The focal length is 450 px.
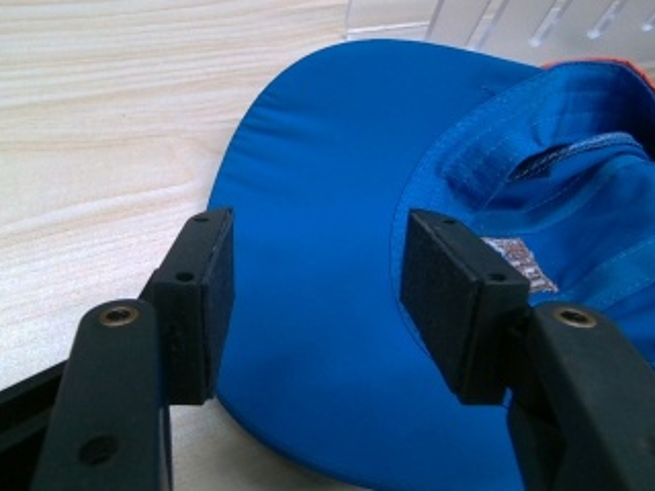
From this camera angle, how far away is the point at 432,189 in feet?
0.596

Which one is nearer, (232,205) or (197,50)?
(232,205)

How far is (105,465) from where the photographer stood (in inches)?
1.77

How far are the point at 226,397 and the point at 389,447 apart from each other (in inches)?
1.91

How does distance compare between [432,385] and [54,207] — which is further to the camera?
[54,207]

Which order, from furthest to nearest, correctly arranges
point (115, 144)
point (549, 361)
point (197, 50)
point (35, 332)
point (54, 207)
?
1. point (197, 50)
2. point (115, 144)
3. point (54, 207)
4. point (35, 332)
5. point (549, 361)

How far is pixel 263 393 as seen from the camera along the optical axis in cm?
13.2

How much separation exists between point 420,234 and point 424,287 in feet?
0.039

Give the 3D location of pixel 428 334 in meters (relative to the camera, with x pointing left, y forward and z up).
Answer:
(-0.022, 0.098, -0.019)

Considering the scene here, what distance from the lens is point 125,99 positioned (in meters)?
0.191

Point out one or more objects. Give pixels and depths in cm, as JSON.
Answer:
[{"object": "blue brim", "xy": [318, 154], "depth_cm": 17.9}]

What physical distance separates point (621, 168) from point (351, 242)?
109mm

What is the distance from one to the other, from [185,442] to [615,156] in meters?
0.189

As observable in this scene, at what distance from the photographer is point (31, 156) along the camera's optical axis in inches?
6.49

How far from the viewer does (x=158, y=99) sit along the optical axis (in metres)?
0.195

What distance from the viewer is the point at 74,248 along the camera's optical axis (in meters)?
0.148

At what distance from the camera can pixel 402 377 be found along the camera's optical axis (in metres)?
0.134

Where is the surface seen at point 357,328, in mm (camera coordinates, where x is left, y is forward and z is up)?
(-10, 149, -28)
